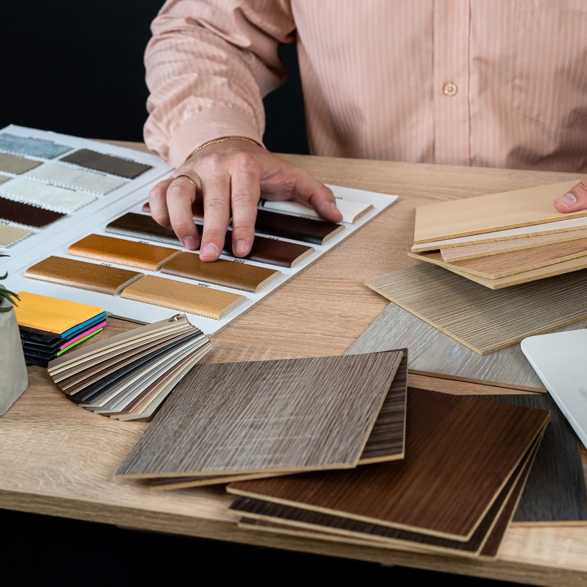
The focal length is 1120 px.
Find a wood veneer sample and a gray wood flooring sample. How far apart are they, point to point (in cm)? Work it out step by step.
Wood veneer sample: pixel (427, 471), depth ≈ 57.8 cm
Gray wood flooring sample: pixel (449, 353), depth ≈ 69.8 cm
Difference across the image ≈ 5.6 cm
Depth difference = 69.8 − 57.8 = 12.0 cm
Total distance = √(difference across the image² + depth difference²) = √(5.6² + 12.0²) = 13.2 cm
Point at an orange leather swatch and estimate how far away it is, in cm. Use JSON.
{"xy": [183, 297], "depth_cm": 76.2}
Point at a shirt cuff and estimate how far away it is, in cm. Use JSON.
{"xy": [210, 130], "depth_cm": 96.7}
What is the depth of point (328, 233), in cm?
85.8
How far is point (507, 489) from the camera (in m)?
0.579
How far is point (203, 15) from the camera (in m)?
1.095
